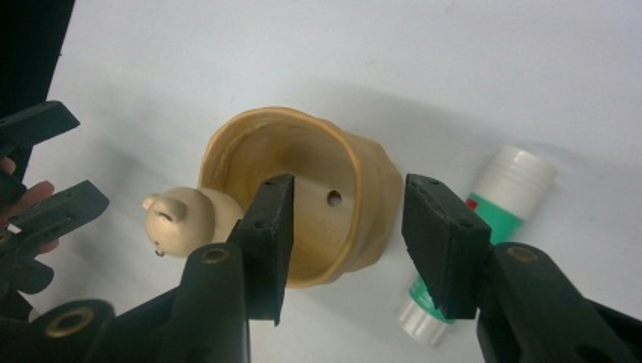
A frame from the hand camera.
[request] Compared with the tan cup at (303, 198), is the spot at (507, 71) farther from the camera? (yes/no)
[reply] no
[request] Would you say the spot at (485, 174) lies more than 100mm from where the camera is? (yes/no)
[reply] yes
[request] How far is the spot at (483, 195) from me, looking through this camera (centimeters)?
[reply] 14.2cm.
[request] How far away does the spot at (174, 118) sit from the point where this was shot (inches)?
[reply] That's 10.6in.
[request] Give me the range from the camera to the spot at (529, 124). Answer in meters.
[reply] Somewhere near 0.156m.
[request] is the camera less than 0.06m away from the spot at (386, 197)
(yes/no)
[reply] no
